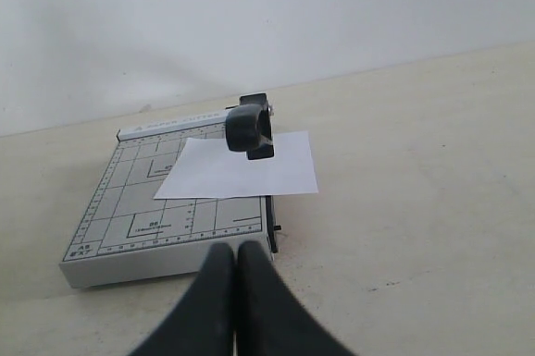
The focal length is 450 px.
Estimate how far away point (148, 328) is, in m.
0.36
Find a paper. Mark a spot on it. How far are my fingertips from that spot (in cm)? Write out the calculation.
Where the fingertips would meet: pixel (235, 273), depth ≈ 12.0 cm
Paper: pixel (208, 171), depth ≈ 45.6 cm
Forward = object depth − fingertip depth = 45.6 − 12.0 = 33.6 cm
Right of the fingertips ≈ -2.8 cm
Down from the fingertips ≈ -1.3 cm
Straight-line distance = √(forward² + right² + down²) = √(33.6² + (-2.8)² + (-1.3)²) = 33.7 cm
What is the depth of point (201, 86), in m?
0.69
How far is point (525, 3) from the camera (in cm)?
60.6
